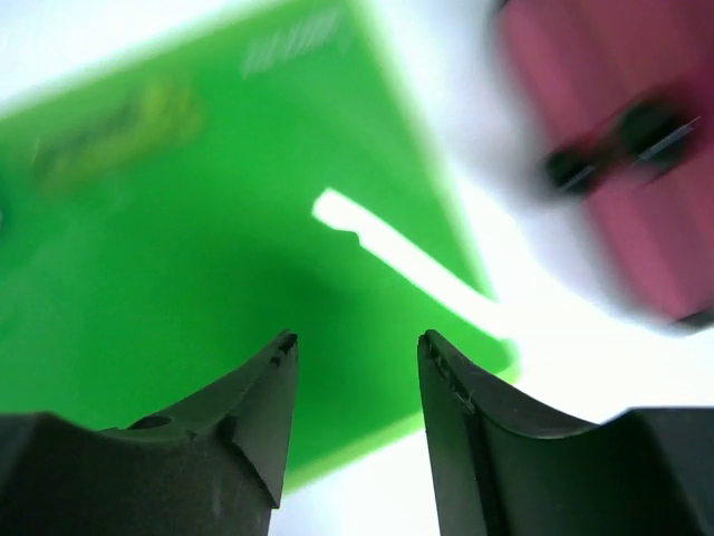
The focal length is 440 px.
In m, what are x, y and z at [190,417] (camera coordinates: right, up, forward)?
(-0.031, -0.026, 0.077)

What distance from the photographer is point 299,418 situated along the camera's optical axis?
0.792 feet

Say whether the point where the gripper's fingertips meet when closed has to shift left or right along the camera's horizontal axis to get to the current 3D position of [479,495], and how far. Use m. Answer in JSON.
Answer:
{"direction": "right", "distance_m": 0.022}

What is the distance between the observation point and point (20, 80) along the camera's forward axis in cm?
23.7

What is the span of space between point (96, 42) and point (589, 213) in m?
0.291

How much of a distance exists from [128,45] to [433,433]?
25.5 cm

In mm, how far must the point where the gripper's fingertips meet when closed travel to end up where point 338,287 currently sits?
97

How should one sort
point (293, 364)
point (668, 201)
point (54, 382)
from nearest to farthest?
1. point (293, 364)
2. point (668, 201)
3. point (54, 382)

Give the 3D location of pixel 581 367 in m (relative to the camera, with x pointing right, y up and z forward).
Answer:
(0.127, -0.056, 0.253)

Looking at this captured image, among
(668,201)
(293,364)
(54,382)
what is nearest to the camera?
(293,364)

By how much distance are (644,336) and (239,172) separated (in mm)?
251

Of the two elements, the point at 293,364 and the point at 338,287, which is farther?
the point at 338,287

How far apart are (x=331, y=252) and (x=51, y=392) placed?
6.61 inches

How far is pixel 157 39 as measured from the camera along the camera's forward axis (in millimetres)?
241

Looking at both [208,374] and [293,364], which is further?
[208,374]

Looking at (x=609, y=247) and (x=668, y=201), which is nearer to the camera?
(x=668, y=201)

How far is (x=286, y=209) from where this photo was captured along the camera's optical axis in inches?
9.53

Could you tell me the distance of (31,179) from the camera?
9.21 inches

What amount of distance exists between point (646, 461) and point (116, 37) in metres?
0.296

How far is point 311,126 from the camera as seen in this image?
0.244 meters

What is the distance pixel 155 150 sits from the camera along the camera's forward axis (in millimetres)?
238

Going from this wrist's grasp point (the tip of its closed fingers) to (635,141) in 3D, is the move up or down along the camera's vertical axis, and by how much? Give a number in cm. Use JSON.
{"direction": "up", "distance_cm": 7.0}

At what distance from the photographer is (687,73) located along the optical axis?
0.141m

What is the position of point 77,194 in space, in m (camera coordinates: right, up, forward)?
(-0.154, 0.041, 0.235)

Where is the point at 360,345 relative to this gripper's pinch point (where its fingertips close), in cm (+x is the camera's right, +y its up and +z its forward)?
(0.1, -1.8, 9.5)

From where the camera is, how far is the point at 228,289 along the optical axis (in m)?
0.240

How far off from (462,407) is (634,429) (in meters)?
0.050
